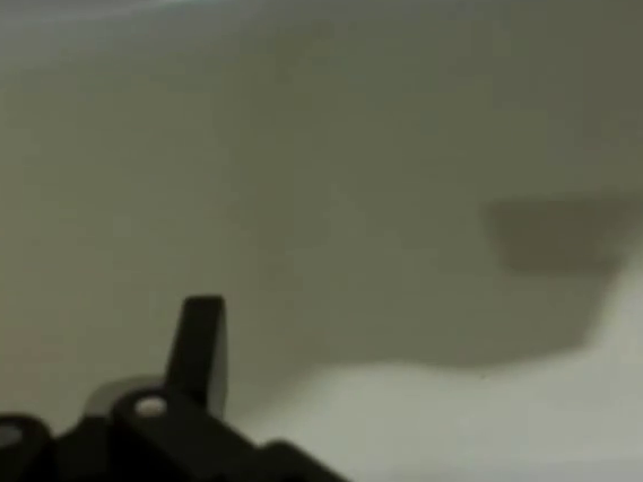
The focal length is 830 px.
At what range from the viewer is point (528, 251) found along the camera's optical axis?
20.3 centimetres

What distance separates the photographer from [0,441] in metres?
0.104

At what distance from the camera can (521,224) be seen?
0.198 m

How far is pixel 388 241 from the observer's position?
0.666ft

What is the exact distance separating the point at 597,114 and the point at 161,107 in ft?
0.312

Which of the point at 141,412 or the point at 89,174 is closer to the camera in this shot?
the point at 141,412

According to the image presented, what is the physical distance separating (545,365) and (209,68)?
0.120m

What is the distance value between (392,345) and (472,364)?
0.023 metres

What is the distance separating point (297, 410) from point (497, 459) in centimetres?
6.2

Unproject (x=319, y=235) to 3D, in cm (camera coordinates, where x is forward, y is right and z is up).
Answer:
(20.3, -0.1, 0.1)

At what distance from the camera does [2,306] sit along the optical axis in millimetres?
223

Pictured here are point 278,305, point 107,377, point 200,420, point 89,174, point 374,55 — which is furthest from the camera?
point 107,377

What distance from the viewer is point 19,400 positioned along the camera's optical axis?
246mm

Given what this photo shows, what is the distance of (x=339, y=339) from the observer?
22.4cm

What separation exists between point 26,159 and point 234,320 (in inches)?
2.65

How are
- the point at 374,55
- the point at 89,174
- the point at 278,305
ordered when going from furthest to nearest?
the point at 278,305 → the point at 89,174 → the point at 374,55

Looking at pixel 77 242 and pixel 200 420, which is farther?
pixel 77 242

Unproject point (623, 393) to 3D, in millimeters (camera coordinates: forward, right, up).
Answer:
(230, 83, -42)

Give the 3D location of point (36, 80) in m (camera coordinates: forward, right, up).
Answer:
(0.181, -0.063, 0.035)

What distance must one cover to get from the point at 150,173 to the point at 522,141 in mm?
85

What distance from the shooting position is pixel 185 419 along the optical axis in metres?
0.112

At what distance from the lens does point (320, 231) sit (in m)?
0.202

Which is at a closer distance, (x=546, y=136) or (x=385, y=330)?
(x=546, y=136)
